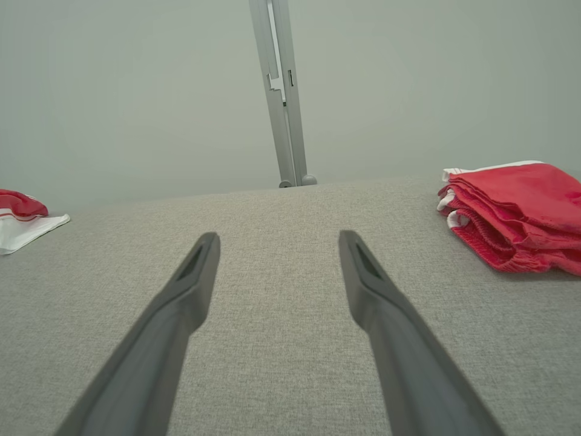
pixel (x=545, y=227) depth estimate - 24.3 centimetres
camera depth of pixel (x=426, y=232) - 32.1 centimetres
front-most of pixel (x=259, y=60), pixel (x=223, y=142) - pixel (x=259, y=60)
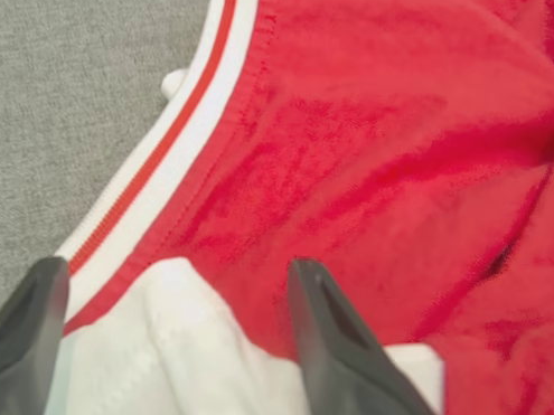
pixel (x=470, y=8) depth estimate - 16.7 centimetres
camera depth of pixel (x=269, y=295) - 11.9 centimetres
front-most of pixel (x=494, y=116), pixel (x=450, y=0) - pixel (x=494, y=116)
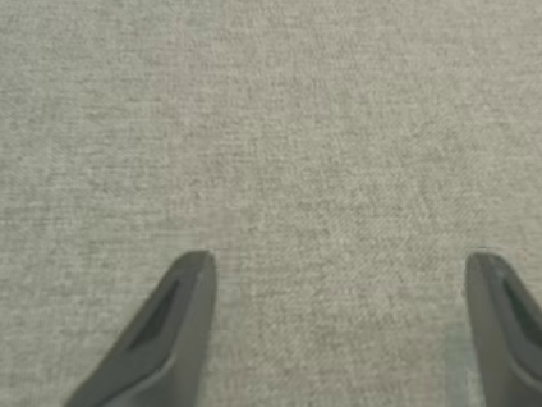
pixel (x=338, y=241) depth estimate - 12.2 centimetres
camera depth of pixel (x=9, y=283) - 11.2 centimetres
front-most of pixel (x=198, y=7), pixel (x=432, y=175) - pixel (x=432, y=175)
